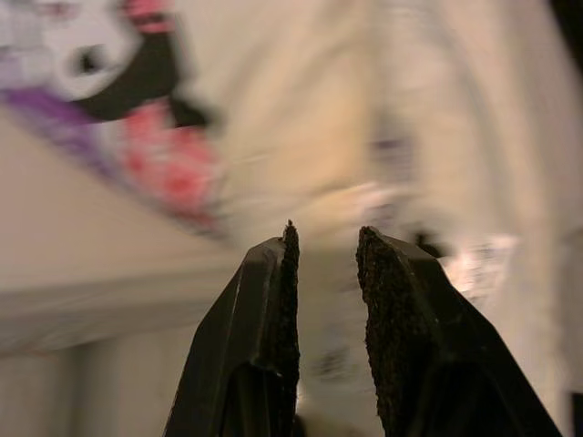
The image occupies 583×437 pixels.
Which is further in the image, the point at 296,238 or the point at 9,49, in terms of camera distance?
the point at 9,49

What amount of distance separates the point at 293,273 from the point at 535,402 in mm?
52

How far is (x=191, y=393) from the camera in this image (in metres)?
0.060

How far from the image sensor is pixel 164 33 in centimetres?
20.9

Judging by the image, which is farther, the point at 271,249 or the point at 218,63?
the point at 218,63

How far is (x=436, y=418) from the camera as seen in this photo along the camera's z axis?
0.212 feet

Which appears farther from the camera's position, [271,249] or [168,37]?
[168,37]

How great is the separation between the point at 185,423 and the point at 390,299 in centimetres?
4.9

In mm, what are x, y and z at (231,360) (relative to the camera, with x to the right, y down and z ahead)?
(-10, 25, 62)

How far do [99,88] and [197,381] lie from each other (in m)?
0.214

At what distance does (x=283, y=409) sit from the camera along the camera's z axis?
2.75 inches

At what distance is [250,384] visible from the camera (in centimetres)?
6.2

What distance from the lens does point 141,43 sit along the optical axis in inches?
8.34

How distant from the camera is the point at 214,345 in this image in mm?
66

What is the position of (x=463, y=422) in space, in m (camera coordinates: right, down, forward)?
(0.029, 0.036, 0.062)

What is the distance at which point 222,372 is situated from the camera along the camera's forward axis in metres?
0.061

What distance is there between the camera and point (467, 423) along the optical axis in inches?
2.42

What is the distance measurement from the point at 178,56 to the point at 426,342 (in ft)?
0.657

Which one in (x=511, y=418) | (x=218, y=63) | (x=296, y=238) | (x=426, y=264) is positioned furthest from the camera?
(x=218, y=63)

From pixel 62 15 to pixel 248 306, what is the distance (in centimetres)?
24.7

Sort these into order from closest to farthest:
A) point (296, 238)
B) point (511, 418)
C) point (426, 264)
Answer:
point (511, 418), point (426, 264), point (296, 238)

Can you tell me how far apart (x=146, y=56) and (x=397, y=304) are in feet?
0.668

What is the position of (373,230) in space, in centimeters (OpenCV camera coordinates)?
(2.4, 0.5, 10.6)
